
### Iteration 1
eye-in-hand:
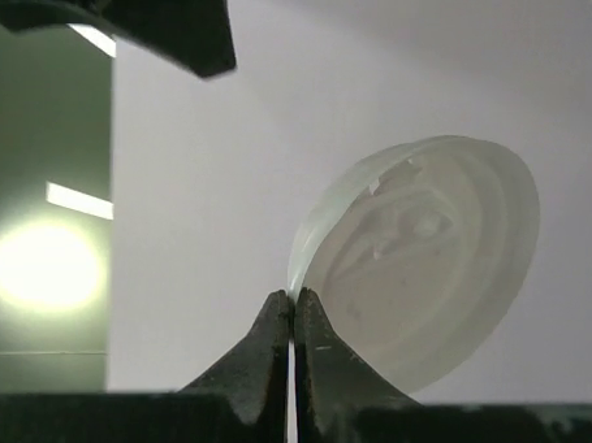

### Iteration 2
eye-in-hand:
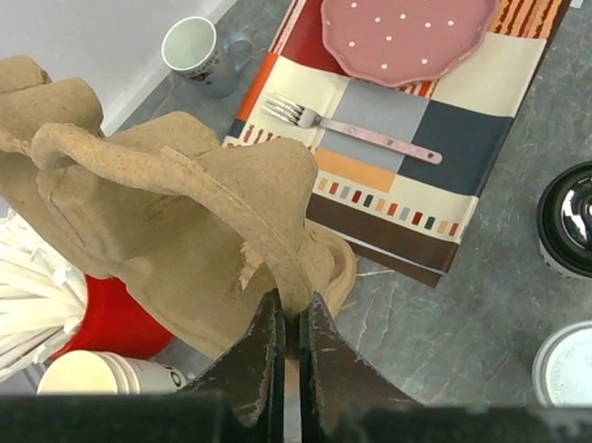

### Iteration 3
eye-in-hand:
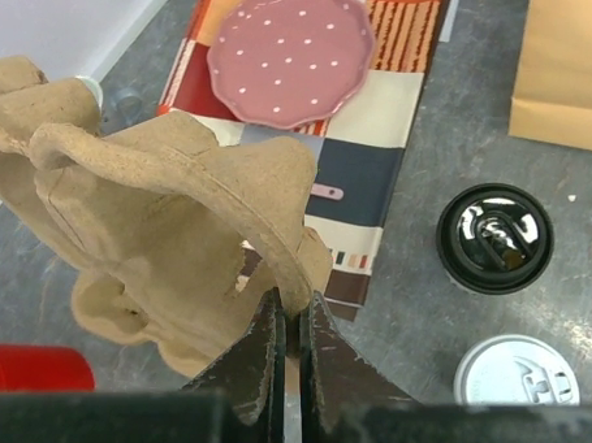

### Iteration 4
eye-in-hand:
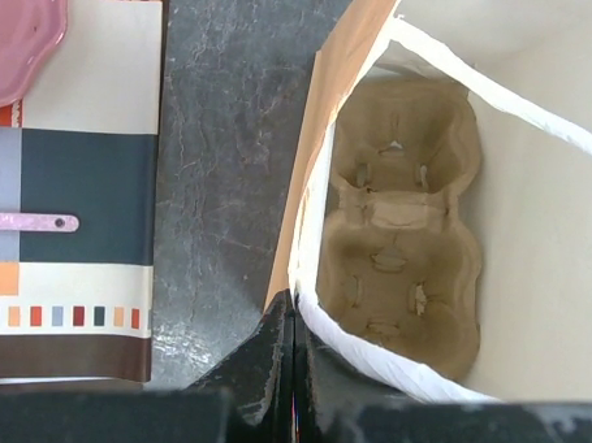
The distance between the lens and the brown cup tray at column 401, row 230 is 0.313 m.
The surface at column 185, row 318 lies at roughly 0.377 m from the camera.
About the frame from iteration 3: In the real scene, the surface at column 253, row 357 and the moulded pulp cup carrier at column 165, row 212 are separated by 0.094 m, point to point.
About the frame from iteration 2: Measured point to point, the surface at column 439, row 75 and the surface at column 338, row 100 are 0.116 m apart.
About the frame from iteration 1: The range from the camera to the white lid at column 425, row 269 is 0.165 m.
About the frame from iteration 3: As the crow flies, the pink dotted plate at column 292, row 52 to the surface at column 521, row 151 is 0.281 m.
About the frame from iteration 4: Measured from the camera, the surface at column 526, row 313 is 0.268 m away.
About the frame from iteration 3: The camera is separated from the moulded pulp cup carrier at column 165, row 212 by 0.175 m.
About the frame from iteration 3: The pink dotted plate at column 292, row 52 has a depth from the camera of 0.607 m.
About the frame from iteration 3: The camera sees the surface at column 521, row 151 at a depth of 0.529 m.
